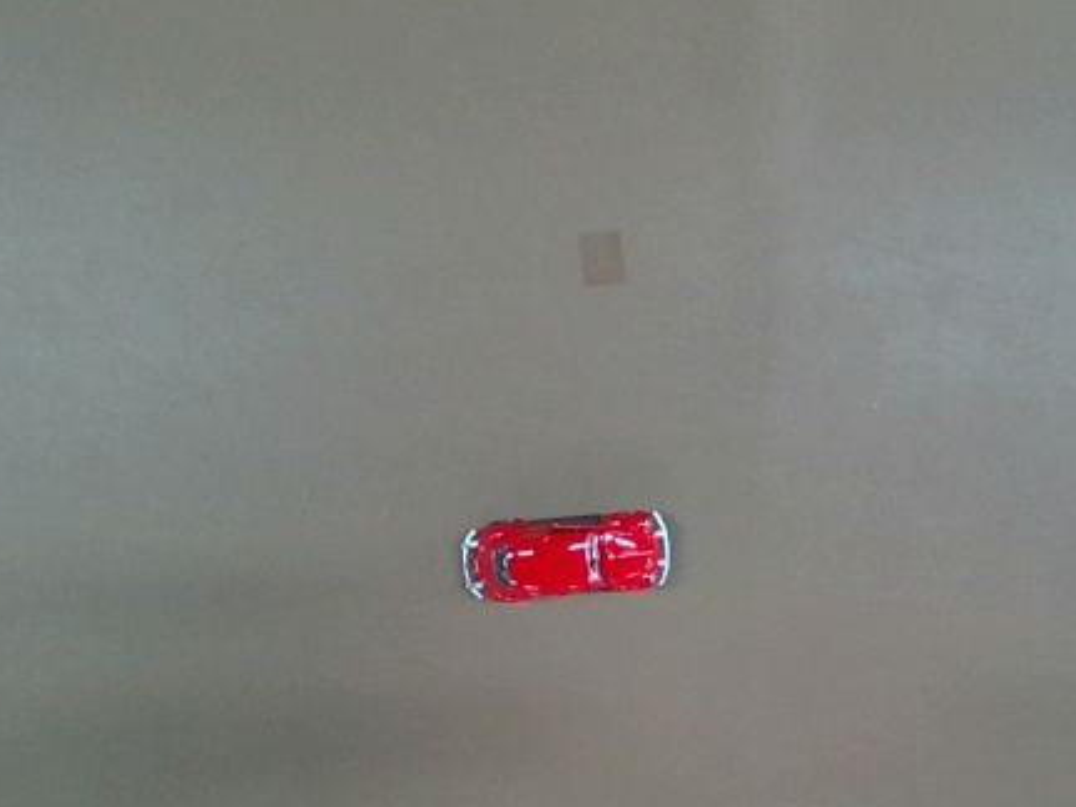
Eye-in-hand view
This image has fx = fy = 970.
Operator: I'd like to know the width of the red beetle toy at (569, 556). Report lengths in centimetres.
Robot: About 4.2 centimetres.
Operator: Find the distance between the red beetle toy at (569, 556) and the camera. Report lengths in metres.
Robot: Looks like 0.538 metres.
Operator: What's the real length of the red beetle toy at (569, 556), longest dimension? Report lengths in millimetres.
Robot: close to 121 millimetres
